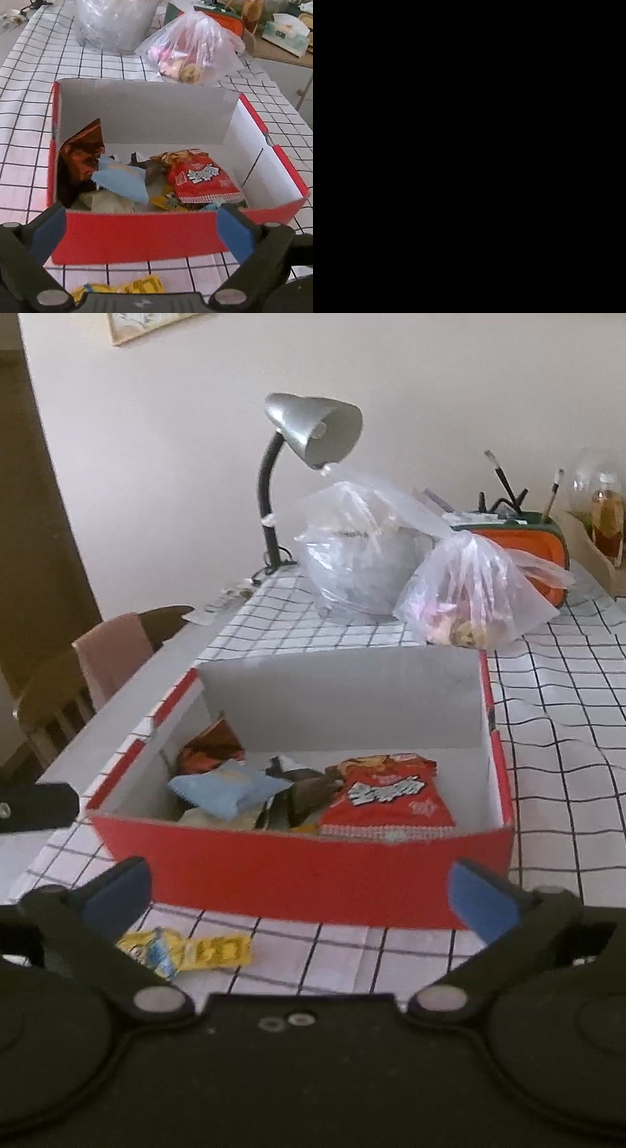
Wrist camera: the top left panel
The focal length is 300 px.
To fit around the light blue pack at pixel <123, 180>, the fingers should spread 5.1 centimeters.
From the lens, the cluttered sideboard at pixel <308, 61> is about 94.4 centimeters away.
